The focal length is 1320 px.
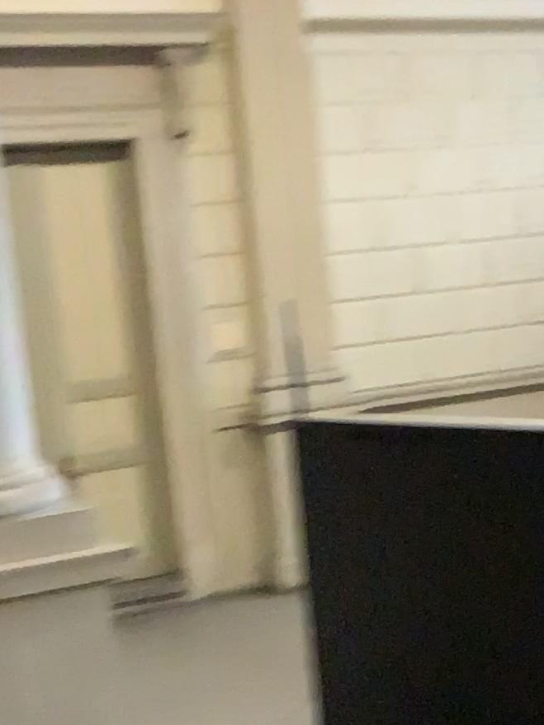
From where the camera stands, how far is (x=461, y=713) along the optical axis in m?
1.90

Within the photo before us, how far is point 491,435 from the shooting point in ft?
5.92

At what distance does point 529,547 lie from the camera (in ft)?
5.69

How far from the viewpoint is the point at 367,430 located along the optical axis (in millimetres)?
2069

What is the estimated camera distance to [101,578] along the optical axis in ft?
13.6

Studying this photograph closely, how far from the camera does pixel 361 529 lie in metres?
2.11
